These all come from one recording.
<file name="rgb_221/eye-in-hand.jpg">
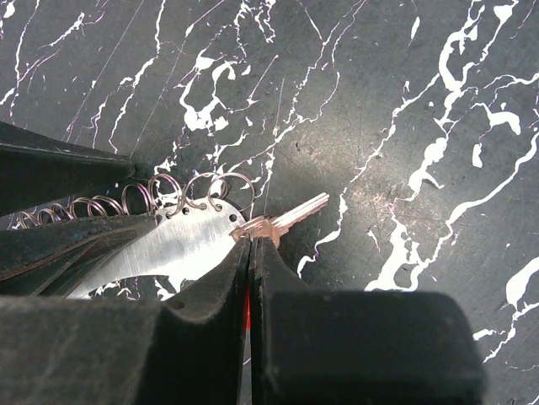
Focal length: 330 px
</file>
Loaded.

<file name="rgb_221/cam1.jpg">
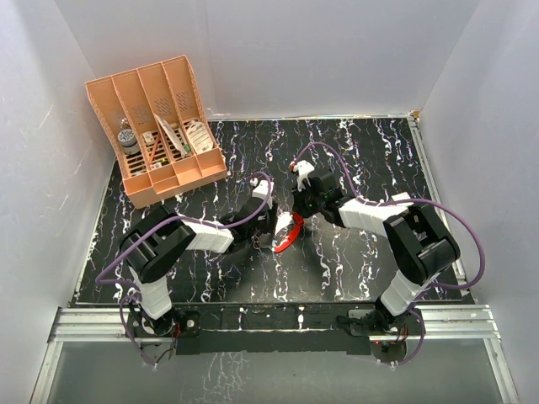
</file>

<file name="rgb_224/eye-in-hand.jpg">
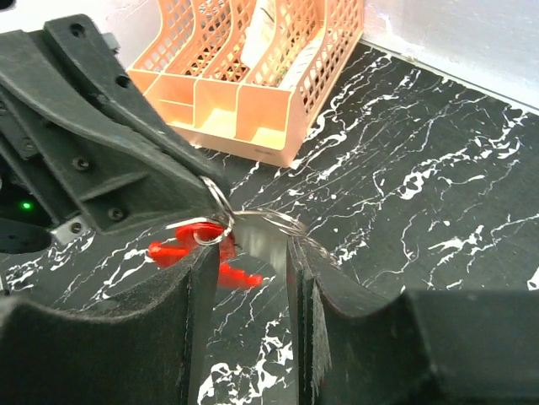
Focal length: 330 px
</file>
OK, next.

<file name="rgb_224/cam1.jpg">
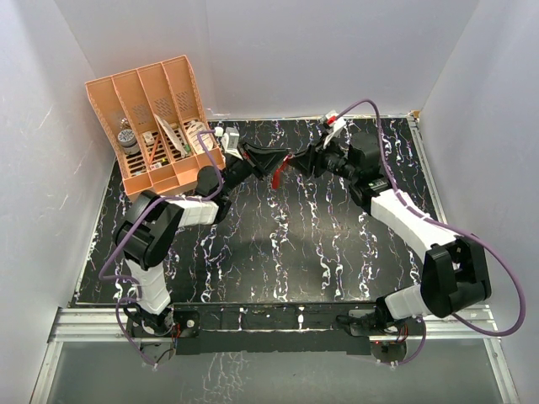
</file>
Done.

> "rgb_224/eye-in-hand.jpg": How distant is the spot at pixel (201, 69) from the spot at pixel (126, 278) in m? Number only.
0.385
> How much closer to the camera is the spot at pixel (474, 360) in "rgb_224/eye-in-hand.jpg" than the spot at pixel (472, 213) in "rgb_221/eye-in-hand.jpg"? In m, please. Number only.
0.130
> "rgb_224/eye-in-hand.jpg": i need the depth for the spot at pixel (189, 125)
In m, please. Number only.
0.545
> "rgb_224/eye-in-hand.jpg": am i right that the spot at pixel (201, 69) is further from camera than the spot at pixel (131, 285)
yes
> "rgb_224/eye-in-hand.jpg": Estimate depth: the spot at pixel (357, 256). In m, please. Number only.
0.385
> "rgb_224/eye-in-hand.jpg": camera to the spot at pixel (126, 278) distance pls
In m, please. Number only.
0.455
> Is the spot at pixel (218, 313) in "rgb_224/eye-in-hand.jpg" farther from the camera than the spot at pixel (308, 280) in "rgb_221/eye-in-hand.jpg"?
yes
